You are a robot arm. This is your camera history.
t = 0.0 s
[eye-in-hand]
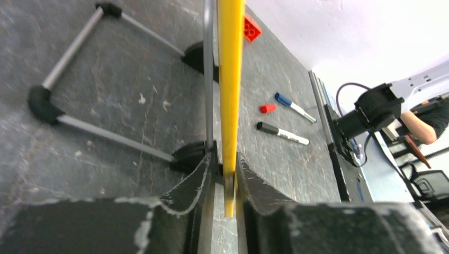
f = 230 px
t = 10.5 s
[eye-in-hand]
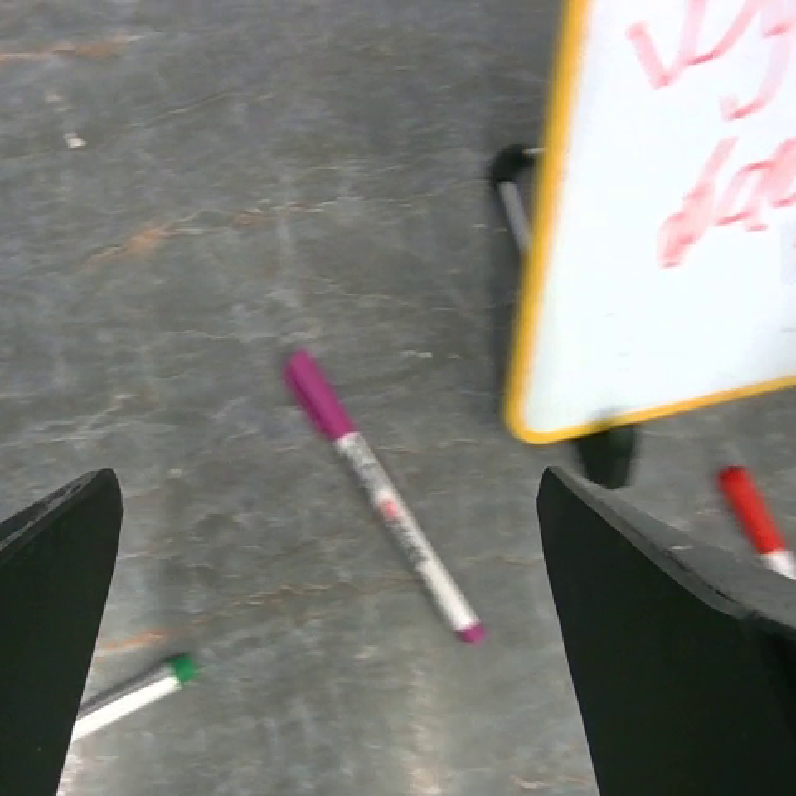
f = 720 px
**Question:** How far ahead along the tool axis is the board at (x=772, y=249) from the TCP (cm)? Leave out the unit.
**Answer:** 14.6

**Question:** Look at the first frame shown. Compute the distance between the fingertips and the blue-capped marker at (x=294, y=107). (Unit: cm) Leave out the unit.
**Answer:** 33.8

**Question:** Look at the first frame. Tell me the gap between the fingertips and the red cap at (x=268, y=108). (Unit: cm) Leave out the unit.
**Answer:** 22.4

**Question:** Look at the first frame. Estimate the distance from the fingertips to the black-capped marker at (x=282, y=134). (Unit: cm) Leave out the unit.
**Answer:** 21.9

